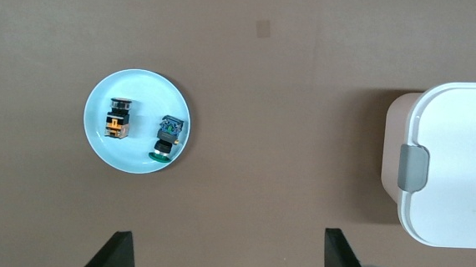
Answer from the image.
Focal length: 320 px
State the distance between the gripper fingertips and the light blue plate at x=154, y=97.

roughly 17.7 in

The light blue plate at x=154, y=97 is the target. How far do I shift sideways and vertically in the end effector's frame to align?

left by 6.4 in, up by 2.2 in

